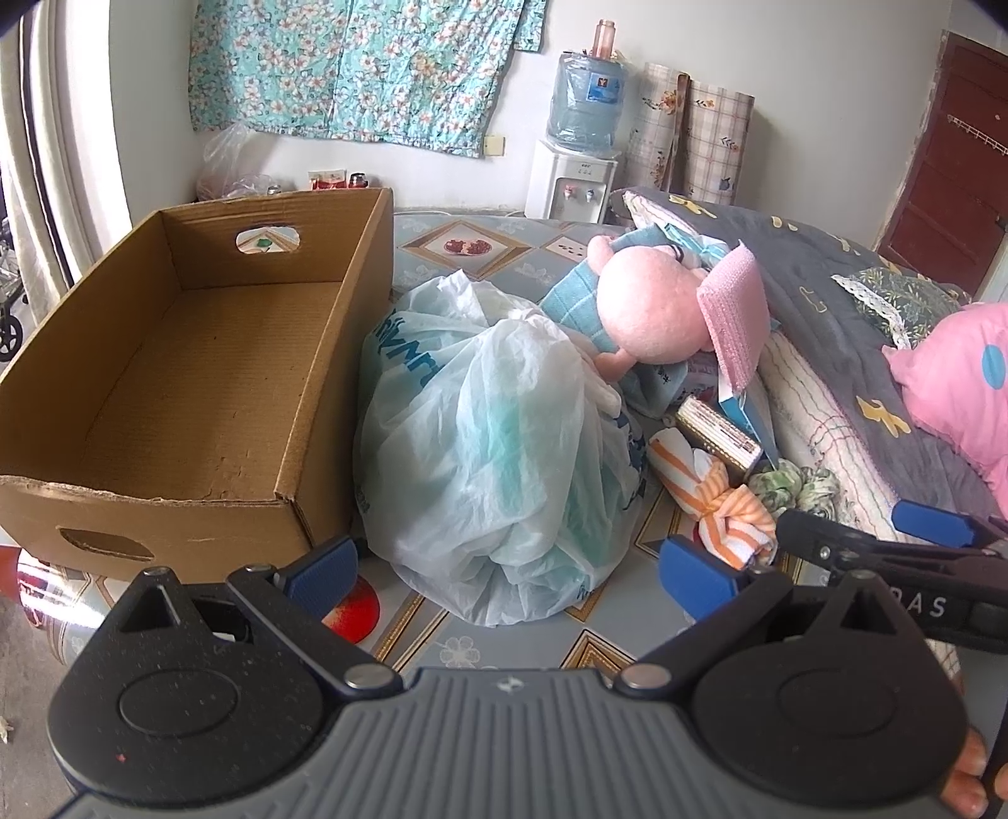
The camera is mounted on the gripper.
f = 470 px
Input: I'd like to know the distance between the orange striped cloth located at column 726, row 503 and the pink plush toy located at column 648, row 309.
Output: ~14.6 cm
Input: Could you tell me the width of the white plastic bag located at column 486, row 453?
Output: ~20.6 cm
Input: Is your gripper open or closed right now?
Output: My gripper is open.
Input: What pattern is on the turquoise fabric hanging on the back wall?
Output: A floral pattern
Input: In this picture, how far from the camera is the white plastic bag located at column 486, row 453?
Output: ~23.2 cm
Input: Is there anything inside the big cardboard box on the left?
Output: No, it's empty
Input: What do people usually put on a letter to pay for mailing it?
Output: A postage stamp
